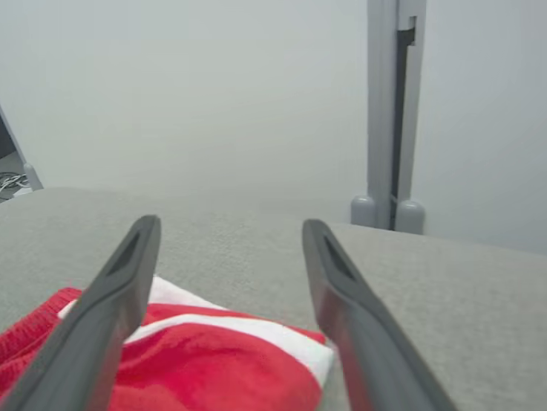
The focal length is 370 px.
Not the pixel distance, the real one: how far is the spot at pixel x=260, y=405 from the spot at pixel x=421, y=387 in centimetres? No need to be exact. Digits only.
10
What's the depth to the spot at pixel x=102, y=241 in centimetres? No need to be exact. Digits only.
34
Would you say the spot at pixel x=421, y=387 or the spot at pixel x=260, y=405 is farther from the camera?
spot at pixel x=260, y=405
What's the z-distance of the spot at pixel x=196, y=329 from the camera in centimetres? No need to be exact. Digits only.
17
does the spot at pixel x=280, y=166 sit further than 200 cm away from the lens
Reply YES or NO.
NO
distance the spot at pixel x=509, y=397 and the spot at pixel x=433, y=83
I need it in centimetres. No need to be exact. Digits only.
40
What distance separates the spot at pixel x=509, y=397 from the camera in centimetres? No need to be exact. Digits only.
18
